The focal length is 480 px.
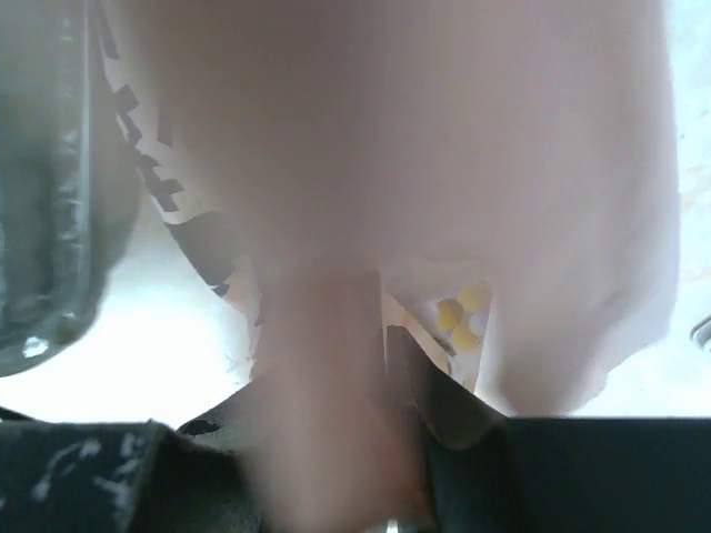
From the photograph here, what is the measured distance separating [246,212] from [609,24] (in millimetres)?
188

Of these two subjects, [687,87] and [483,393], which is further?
[483,393]

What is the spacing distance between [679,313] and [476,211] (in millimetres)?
124

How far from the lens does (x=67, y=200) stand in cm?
17.3

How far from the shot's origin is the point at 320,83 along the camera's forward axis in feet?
0.723

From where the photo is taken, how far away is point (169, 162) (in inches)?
9.35

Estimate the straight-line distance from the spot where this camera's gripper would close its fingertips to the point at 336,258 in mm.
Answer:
103

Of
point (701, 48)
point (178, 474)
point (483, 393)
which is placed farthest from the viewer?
point (483, 393)

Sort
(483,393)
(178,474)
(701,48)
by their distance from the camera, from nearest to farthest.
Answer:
(178,474), (701,48), (483,393)

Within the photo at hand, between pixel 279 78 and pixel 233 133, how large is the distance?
0.034 m

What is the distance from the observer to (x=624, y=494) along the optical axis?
0.099 ft

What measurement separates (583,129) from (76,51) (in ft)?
0.677

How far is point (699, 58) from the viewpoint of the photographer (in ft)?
0.675

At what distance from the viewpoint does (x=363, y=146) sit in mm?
228

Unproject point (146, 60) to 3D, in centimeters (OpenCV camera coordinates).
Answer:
(-9.4, -9.2, 21.8)

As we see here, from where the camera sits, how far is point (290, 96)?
0.224 m

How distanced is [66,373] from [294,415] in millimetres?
260

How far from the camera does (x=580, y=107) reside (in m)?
0.216

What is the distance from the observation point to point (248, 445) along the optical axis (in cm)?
6.1

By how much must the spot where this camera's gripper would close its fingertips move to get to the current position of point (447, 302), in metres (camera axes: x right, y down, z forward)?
(0.046, -0.003, 0.098)

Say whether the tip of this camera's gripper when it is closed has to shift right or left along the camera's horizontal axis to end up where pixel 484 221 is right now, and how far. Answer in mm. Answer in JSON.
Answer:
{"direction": "right", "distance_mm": 63}

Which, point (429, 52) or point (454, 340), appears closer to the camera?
point (429, 52)

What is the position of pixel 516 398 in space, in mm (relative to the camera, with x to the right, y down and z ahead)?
(92, 76, 271)

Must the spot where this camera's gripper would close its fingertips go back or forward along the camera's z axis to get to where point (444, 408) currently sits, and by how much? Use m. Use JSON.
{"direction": "back", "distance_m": 0.067}

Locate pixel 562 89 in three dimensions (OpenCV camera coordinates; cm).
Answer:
(9.4, -8.0, 21.3)

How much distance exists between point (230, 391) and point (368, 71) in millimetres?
190
